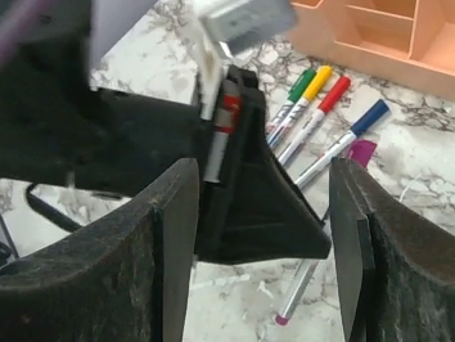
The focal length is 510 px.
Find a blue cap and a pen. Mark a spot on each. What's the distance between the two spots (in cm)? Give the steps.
Blue cap: pixel (375, 113), depth ≈ 45.4 cm
Pen: pixel (343, 82), depth ≈ 49.4 cm
Difference across the image ≈ 3.8 cm
Depth difference = 49.4 − 45.4 = 4.0 cm
Distance = √(difference across the image² + depth difference²) = √(3.8² + 4.0²) = 5.5 cm
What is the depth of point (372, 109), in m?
0.457
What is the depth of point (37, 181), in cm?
25.3
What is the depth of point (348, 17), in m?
0.483
